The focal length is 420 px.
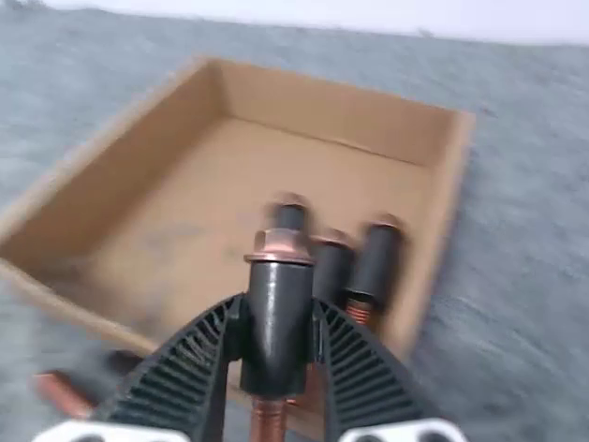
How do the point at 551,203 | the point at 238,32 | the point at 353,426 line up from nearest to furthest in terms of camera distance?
the point at 353,426, the point at 551,203, the point at 238,32

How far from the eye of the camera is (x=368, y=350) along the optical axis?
0.312 feet

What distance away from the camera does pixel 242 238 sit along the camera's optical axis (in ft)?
0.828

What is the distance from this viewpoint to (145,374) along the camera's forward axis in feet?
0.285

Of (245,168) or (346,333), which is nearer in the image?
(346,333)

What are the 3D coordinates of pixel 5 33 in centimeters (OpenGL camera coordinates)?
(-27.5, 17.9, -40.5)

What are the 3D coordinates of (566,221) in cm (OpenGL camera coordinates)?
(16.4, 0.0, -25.1)

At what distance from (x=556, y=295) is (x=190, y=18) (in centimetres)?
39.1

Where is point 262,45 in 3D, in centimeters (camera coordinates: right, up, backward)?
(-2.9, 15.9, -38.4)

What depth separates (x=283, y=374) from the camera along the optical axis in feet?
0.378

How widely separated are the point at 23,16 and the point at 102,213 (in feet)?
1.011

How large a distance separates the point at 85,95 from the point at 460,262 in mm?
310

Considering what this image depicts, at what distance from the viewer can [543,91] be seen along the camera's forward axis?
331mm

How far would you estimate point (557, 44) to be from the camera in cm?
36.5

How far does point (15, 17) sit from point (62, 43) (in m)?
0.080

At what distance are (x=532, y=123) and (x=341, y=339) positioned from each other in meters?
0.283

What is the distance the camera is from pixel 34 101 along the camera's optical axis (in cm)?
34.1

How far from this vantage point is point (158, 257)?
0.246 metres

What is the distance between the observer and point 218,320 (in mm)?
110

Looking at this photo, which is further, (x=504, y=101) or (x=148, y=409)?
(x=504, y=101)

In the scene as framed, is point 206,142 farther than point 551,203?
Yes

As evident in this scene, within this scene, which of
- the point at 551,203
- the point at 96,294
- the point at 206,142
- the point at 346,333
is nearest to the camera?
the point at 346,333

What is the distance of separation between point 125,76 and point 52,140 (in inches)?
3.45
